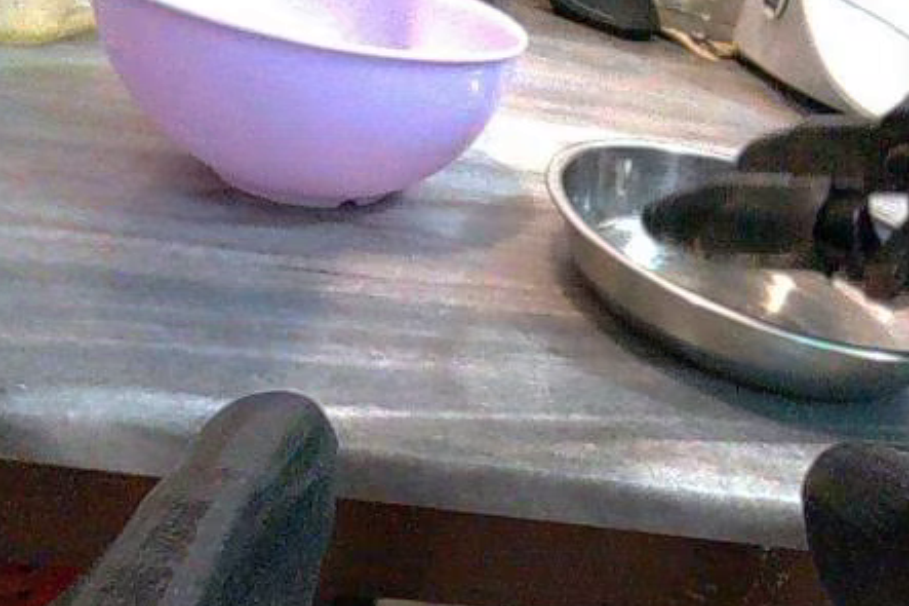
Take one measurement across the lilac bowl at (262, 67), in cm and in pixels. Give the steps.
Real size ≈ 12.1 cm
Opposite edges: (96, 25), (484, 123)
Size in pixels = √((484 − 96)² + (123 − 25)²) = 400 px
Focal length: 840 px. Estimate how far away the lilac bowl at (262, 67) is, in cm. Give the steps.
Distance from the camera = focal length × real size ÷ size in pixels = 840 × 12.1 ÷ 400 = 25.4 cm
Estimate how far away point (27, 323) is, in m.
0.201
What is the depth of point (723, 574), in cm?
23.4
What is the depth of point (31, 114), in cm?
30.1
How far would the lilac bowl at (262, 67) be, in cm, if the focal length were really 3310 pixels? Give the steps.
Distance from the camera = focal length × real size ÷ size in pixels = 3310 × 12.1 ÷ 400 = 100.1 cm
